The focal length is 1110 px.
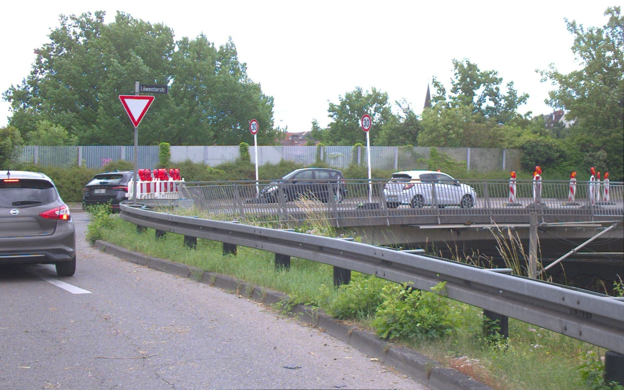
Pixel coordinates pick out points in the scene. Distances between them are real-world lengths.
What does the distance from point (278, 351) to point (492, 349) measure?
1.91 m

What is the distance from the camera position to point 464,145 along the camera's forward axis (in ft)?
191

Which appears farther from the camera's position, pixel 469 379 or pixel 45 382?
pixel 45 382

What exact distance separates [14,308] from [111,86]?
66827 millimetres

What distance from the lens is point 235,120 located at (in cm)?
7290

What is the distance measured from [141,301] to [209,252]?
3604mm

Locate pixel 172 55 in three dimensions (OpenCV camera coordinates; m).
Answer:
(-9.26, -9.06, 74.92)

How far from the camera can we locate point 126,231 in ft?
70.9

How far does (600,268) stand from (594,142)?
333 inches

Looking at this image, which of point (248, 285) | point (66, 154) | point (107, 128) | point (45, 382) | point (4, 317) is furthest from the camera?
point (107, 128)

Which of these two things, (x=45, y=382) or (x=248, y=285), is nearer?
(x=45, y=382)

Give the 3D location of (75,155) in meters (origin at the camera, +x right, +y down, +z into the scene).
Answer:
(-10.64, -1.61, 50.53)

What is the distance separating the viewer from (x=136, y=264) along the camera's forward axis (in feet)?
59.0

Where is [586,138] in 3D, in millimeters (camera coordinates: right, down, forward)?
(14799, -2806, 59509)

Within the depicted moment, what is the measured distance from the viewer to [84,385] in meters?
8.12

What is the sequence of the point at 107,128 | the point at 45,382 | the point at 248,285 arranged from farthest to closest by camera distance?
the point at 107,128 → the point at 248,285 → the point at 45,382

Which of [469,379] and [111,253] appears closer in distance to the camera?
[469,379]

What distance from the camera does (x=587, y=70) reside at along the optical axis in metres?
61.5

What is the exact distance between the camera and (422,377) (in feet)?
26.9

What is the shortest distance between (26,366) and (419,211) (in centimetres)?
2879

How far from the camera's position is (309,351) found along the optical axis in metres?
9.66

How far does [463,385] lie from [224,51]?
70.7 metres

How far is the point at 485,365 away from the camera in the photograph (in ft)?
25.6
